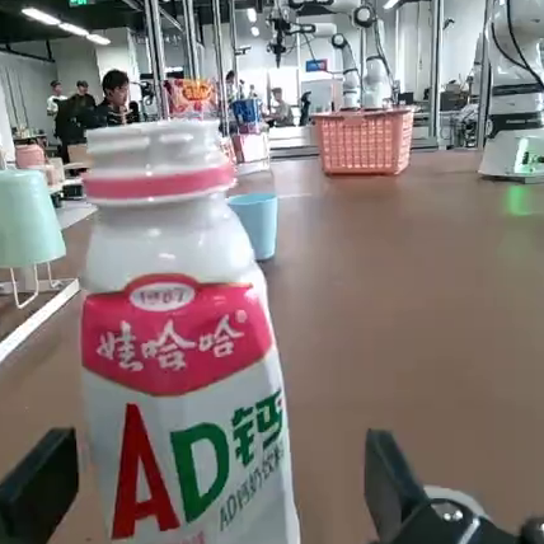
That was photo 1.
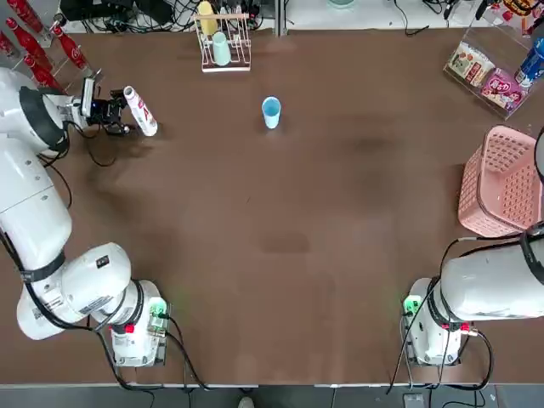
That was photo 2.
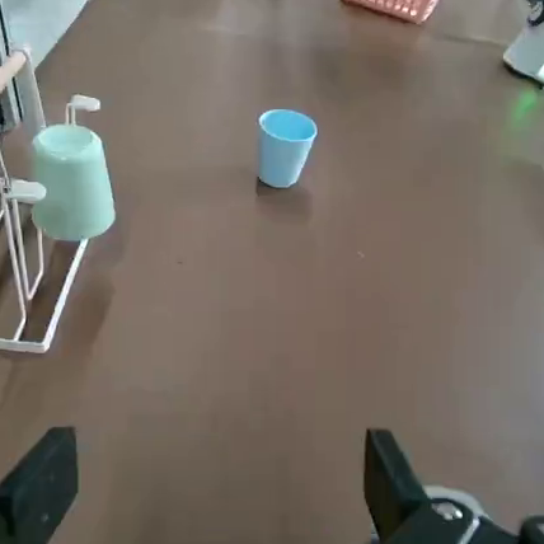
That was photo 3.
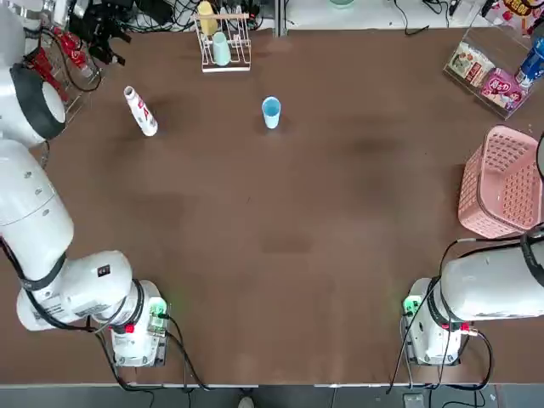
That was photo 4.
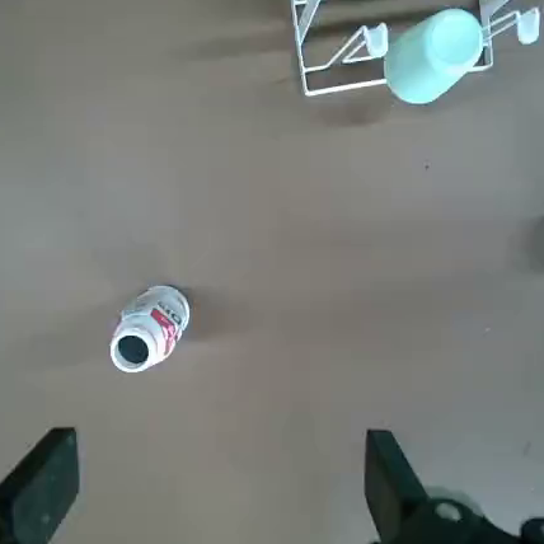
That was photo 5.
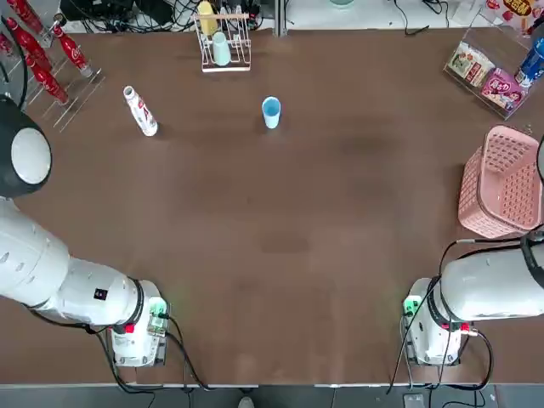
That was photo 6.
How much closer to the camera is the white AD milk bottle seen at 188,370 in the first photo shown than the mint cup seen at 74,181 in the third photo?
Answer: 0.300 meters
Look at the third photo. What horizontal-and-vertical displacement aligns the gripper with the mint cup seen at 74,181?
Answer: left: 0.145 meters, up: 0.097 meters
